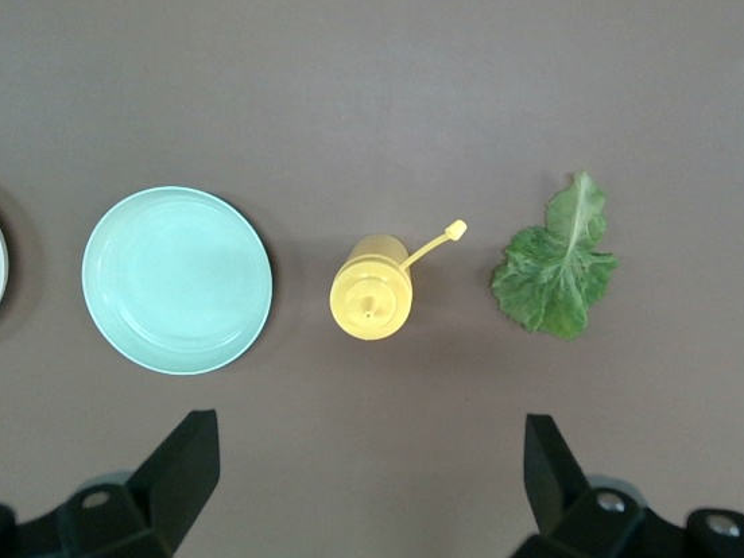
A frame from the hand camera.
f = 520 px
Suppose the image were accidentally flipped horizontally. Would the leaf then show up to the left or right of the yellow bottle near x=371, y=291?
left
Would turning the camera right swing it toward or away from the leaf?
toward
